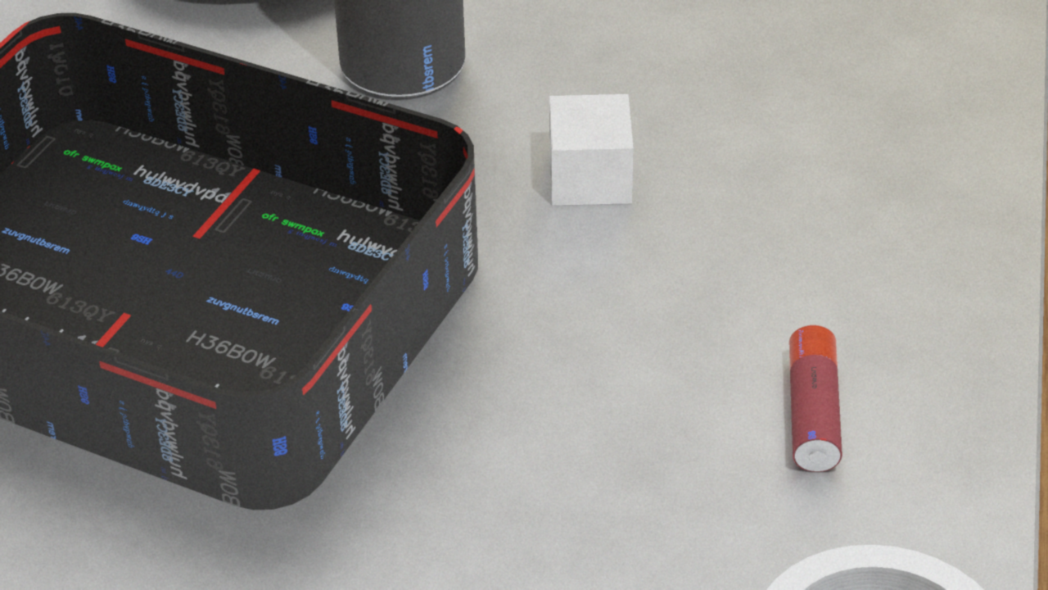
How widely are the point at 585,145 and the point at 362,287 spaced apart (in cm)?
12.7

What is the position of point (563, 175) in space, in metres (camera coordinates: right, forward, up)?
(0.019, 1.067, 0.057)

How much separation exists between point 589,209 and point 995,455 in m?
0.238

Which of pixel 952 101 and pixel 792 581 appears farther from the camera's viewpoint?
pixel 952 101

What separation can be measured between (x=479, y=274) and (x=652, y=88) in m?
0.167

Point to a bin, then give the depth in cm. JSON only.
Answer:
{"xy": [214, 256], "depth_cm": 105.1}

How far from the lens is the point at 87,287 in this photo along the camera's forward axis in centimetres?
103.7

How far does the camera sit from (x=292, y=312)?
1022 millimetres

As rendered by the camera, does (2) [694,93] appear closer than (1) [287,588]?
No

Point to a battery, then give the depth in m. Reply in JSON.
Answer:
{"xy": [815, 399], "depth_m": 0.951}

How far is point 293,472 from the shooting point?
0.927 m

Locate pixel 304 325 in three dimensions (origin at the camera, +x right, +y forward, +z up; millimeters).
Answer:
(-100, 1015, -14)

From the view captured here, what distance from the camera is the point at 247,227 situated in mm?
1066

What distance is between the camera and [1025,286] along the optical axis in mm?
1032

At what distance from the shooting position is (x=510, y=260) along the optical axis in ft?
3.446

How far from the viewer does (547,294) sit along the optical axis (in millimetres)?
1033

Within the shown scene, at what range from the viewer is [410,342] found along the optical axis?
39.06 inches

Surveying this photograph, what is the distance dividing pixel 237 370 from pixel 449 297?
10.3 cm

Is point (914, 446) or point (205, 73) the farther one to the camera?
point (205, 73)
